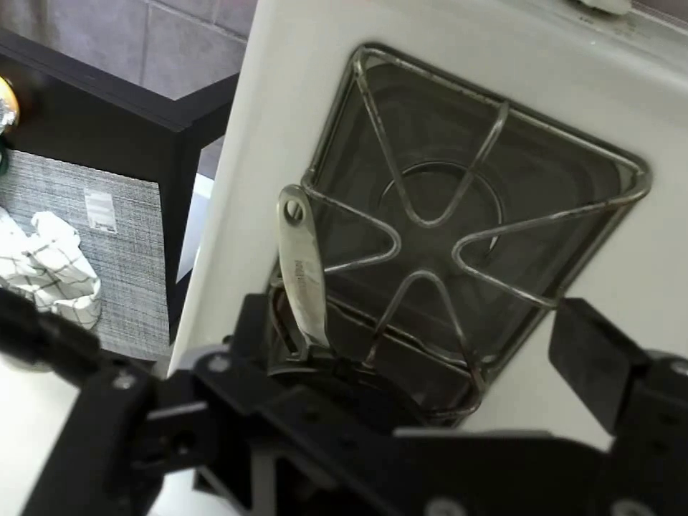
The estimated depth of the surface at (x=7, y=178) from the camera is 74.2 centimeters.
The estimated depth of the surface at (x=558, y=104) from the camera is 35.7 centimeters.
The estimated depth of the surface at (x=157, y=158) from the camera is 66.9 centimeters.
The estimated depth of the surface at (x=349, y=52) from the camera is 36.8 centimeters.
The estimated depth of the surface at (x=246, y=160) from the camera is 42.8 centimeters.
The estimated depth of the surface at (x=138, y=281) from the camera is 77.6 centimeters.
